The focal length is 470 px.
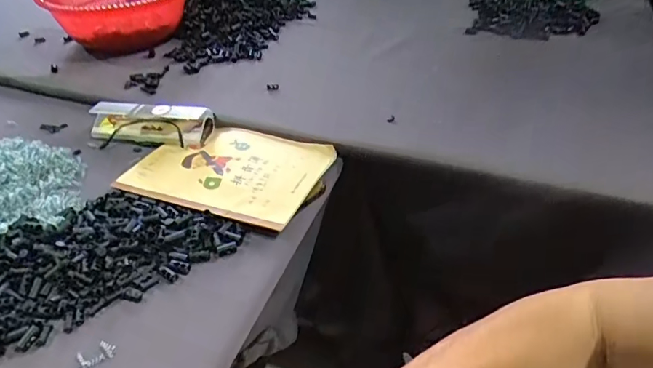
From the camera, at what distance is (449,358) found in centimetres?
30.7

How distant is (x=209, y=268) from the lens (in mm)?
433

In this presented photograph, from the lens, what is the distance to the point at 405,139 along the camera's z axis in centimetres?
122.4

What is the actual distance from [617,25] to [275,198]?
83.7 cm

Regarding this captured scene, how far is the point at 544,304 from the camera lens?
33.6cm

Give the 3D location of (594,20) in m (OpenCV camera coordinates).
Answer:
(0.489, -0.299, 0.861)

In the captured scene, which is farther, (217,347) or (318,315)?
(318,315)

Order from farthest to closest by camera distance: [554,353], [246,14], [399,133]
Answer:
[399,133] → [246,14] → [554,353]

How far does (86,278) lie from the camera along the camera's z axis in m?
0.411

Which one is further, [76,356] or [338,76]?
[338,76]

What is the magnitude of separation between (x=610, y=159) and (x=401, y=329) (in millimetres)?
705

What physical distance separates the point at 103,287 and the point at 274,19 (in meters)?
0.597

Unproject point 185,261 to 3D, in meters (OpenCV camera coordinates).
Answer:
(-0.129, 0.071, 0.431)

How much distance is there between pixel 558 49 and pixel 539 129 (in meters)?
0.239

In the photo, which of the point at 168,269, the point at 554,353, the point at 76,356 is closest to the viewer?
the point at 554,353

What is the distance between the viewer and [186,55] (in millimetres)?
754

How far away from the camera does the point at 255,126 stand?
0.594 metres

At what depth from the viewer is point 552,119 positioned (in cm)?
101.2

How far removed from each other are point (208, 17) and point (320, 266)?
0.464m

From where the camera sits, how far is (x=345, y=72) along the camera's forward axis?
3.090ft

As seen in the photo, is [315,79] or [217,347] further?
[315,79]

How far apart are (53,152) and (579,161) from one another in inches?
41.56

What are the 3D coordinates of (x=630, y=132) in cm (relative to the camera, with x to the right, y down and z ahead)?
(70.4, -12.0, 109.0)
